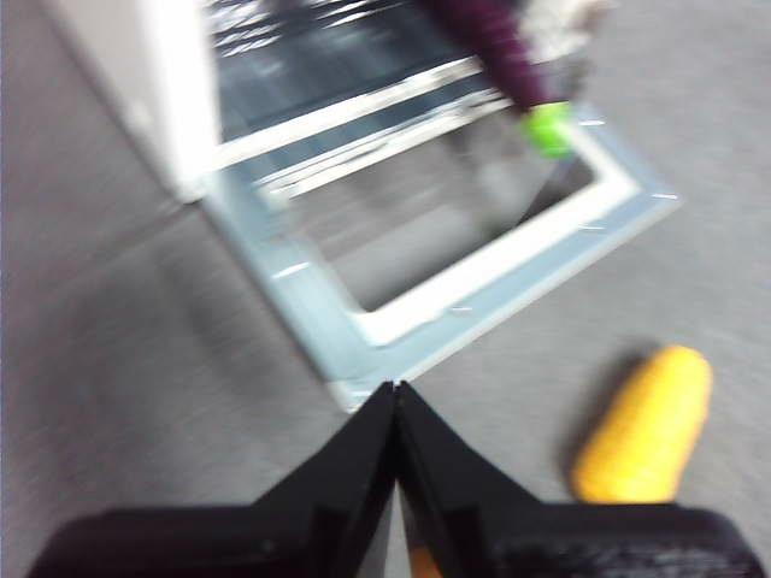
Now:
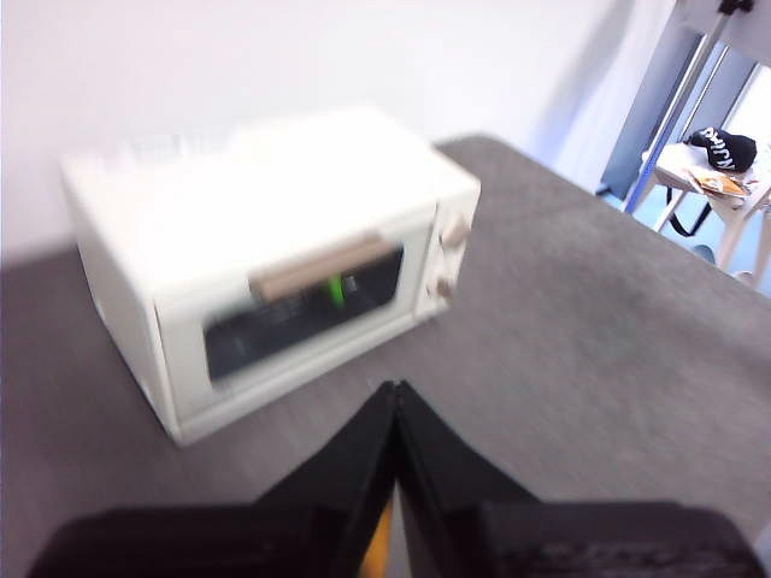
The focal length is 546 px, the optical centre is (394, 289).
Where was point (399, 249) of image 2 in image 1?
out of view
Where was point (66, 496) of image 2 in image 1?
[28, 273]
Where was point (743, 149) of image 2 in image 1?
out of view
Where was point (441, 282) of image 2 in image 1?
[601, 5]
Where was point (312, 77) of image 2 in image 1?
out of view
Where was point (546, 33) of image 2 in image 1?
out of view
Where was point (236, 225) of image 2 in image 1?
out of view
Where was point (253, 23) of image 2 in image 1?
out of view
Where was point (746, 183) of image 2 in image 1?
out of view
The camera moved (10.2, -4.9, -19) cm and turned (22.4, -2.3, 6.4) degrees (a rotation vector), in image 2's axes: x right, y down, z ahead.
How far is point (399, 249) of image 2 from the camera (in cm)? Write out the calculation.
Same point in image 1: out of view, so can't triangulate
Depth by eye ≈ 57.3 cm
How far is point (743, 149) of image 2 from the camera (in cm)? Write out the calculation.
Same point in image 1: out of view, so can't triangulate
Depth by eye ≈ 191.7 cm
